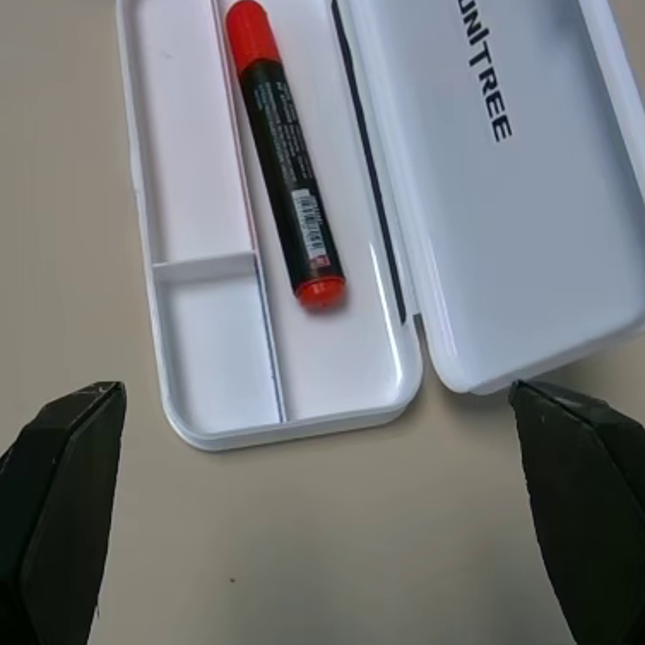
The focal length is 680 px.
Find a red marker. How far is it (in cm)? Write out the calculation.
Location: (319, 283)
Edges: (261, 160), (306, 148)
Apparent size = √((306 − 261)² + (160 − 148)²) = 47 px
Real size ≈ 1.6 cm
Depth = focal length × real size ÷ apparent size = 680 × 1.6 ÷ 47 = 23.1 cm
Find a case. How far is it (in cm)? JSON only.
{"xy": [502, 204], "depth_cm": 19.1}
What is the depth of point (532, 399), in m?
0.12
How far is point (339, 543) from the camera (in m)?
0.22
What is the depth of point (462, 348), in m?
0.21
